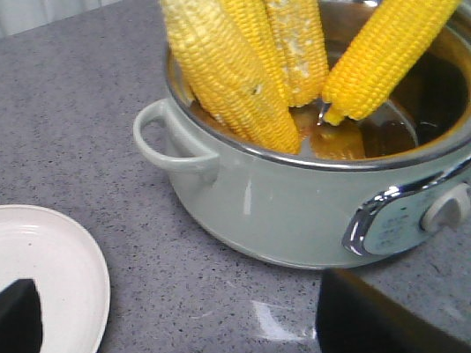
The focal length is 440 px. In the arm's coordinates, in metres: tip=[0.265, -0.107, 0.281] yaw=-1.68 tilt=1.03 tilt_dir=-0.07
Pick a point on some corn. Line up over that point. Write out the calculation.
Corn: at (399, 31)
Spot straight below the gripper: below the image
Offset right in the image ~ 0.160 m
Offset up in the image ~ 0.243 m
Image right, in the arm's axes = (cos(yaw), sin(yaw)) = (cos(-1.68), sin(-1.68)) = (-0.109, -0.994)
Image up, in the arm's axes = (-sin(yaw), cos(yaw)) = (0.994, -0.109)
Move = offset right * image right + offset up * image up = 0.160 * (-0.109, -0.994) + 0.243 * (0.994, -0.109) = (0.224, -0.186) m
New position = tip + move = (0.265, -0.107) + (0.224, -0.186) = (0.489, -0.293) m
Distance to move = sqrt(0.224**2 + (-0.186)**2) = 0.291 m
Lined up before the move (within 0.02 m)? 0.291 >= 0.02, so no
